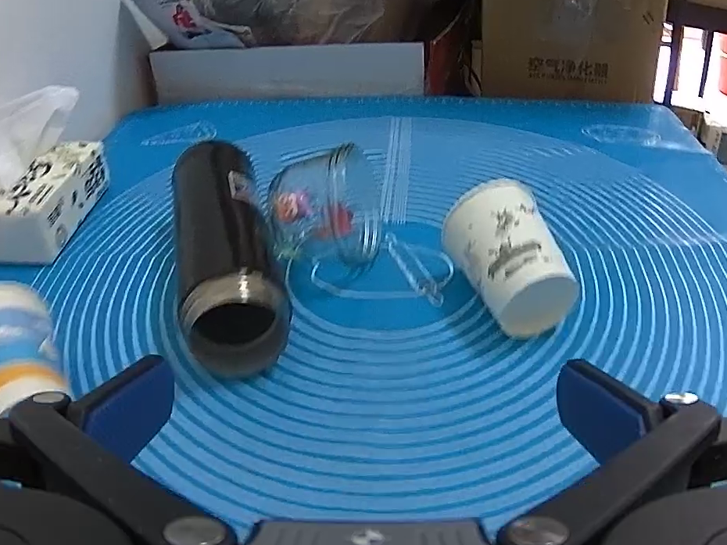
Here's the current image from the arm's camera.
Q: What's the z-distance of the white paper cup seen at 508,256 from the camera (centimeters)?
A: 32.1 cm
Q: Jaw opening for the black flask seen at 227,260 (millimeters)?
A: 57 mm
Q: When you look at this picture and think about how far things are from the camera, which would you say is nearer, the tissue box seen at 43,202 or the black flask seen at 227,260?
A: the black flask
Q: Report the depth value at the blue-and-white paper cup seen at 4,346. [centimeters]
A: 25.6 cm
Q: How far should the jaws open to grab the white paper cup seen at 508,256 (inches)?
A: 2.2 in
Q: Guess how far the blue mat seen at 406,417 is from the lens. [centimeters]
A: 29.1 cm
